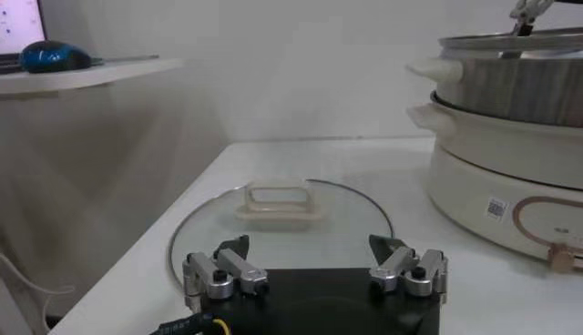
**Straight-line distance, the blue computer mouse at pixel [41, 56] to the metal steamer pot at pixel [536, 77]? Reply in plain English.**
They're about 21.4 inches apart.

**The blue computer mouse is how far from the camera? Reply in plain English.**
Estimated at 14.7 inches.

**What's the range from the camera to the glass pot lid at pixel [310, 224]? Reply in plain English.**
Looks like 15.8 inches.

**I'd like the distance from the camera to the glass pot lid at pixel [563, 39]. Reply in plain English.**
9.2 inches, roughly.

